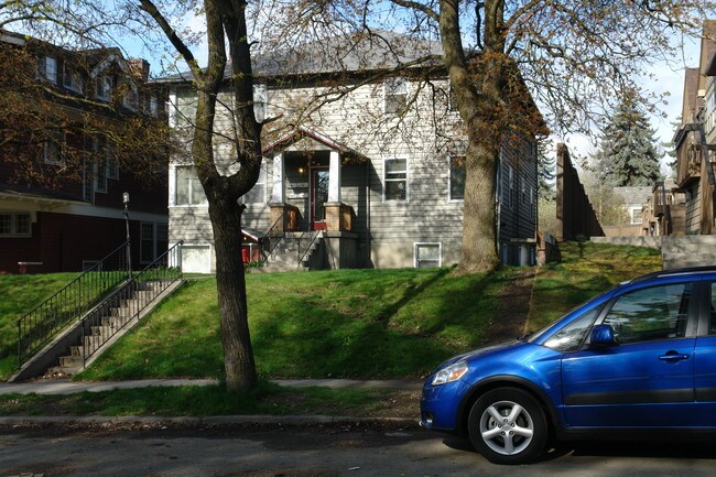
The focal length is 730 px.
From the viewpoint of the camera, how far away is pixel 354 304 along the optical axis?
14.8 m

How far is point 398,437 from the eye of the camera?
8.12 m

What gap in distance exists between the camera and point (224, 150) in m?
25.5

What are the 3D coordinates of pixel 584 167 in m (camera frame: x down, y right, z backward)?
(-1.58, 5.06, -16.25)

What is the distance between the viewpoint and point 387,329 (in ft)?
43.8

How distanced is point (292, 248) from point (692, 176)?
586 inches

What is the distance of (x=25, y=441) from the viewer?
8.77 m

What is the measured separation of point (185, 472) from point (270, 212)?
58.5 feet

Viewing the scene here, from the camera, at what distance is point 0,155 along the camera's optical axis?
2377cm

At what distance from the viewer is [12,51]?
15.7 meters

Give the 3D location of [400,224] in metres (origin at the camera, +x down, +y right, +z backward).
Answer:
(-0.48, 1.43, -24.56)

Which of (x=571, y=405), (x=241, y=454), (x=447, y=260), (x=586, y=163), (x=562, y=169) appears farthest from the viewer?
(x=447, y=260)

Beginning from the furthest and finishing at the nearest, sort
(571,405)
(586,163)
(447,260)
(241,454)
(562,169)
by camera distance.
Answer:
(447,260) > (562,169) > (586,163) > (241,454) > (571,405)

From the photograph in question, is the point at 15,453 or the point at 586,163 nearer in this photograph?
the point at 15,453

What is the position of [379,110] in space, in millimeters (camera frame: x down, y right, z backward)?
(-3448, 580, -19609)

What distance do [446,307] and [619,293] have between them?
750 centimetres

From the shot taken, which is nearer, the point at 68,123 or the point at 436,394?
the point at 436,394

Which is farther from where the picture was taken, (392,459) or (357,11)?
(357,11)

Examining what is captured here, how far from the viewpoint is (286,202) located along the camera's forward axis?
25422 millimetres

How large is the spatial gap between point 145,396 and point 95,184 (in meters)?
19.8

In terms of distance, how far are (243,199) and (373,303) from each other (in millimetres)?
12089

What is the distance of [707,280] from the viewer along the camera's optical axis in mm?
6348

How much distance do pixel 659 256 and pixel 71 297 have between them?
14.3m
